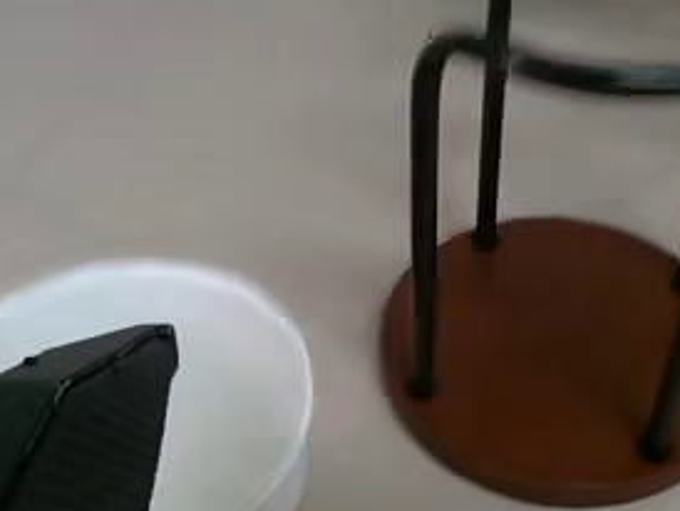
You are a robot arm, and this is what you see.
If I'm looking through this camera, how far away is the spot at pixel (648,472)?
=> approximately 9.5 inches
What depth would a depth sensor at the camera report for the spot at pixel (529,264)?
=> approximately 11.8 inches
What distance is the spot at pixel (676,405) from the camera at?
=> approximately 9.1 inches
how far away is the spot at pixel (648,472) from the spot at pixel (529,264)
=> approximately 3.2 inches
How far back from the lens is the spot at pixel (130,445)?
=> approximately 3.6 inches
What distance separates the spot at pixel (400,479) from the camera?
=> approximately 10.2 inches
Is the camera closer to the spot at pixel (395,326) than to the spot at pixel (639,455)?
=> nope
Please determine how far apart the spot at pixel (639,455) and the spot at pixel (130,445) are.
=> approximately 7.3 inches
